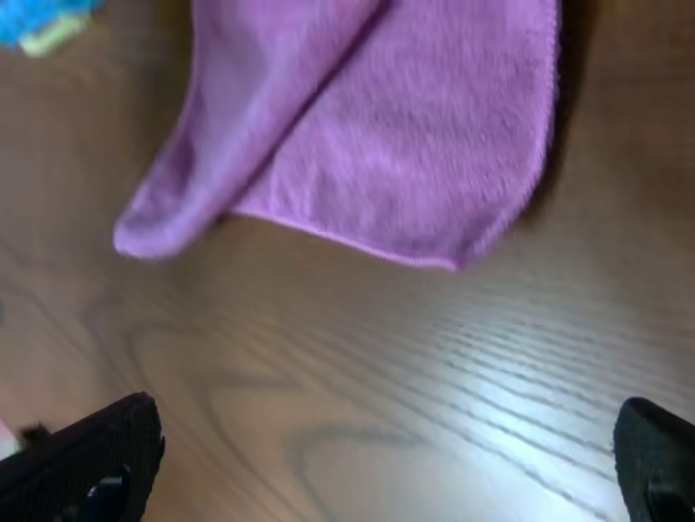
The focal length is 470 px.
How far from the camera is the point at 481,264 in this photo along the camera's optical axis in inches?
7.28

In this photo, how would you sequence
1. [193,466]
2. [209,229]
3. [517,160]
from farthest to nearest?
[193,466]
[209,229]
[517,160]

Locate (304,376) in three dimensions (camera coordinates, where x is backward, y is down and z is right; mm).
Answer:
(-259, 63, -23)

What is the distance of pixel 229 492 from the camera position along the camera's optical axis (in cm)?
31.4

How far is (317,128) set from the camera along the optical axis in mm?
230

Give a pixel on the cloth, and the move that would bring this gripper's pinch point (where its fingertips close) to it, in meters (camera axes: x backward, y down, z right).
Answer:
(387, 131), offset (-0.109, -0.091, 0.011)

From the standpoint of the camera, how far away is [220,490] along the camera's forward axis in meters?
0.321

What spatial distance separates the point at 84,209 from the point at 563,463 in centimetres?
45.1

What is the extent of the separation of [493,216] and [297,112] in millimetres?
117

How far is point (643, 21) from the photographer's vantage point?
0.142 meters

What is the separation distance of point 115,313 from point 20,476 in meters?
0.386

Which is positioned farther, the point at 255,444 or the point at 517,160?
the point at 255,444

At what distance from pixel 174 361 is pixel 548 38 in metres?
0.318

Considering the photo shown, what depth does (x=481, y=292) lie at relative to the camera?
185 mm

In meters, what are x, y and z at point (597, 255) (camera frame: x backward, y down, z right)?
(-0.155, -0.002, 0.086)

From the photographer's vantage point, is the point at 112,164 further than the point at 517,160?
Yes

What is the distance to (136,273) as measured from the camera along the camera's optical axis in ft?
1.274

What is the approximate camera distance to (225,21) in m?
0.285
